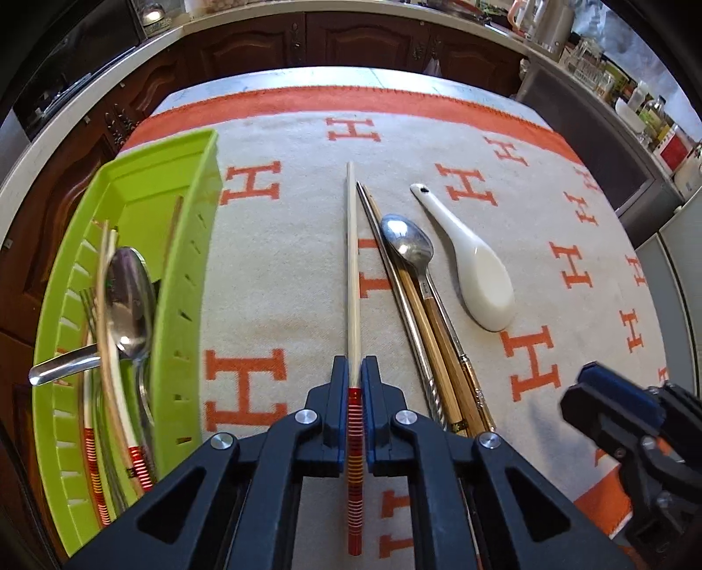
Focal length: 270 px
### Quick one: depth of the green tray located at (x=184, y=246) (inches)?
4.6 inches

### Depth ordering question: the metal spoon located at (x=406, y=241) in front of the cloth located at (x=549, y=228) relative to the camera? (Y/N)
Y

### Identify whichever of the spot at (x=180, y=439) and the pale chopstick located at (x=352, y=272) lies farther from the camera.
The pale chopstick located at (x=352, y=272)

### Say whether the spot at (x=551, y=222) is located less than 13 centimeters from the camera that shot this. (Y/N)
N

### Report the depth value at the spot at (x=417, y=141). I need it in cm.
22.1 centimeters

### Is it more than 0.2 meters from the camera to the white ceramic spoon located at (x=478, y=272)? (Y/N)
N

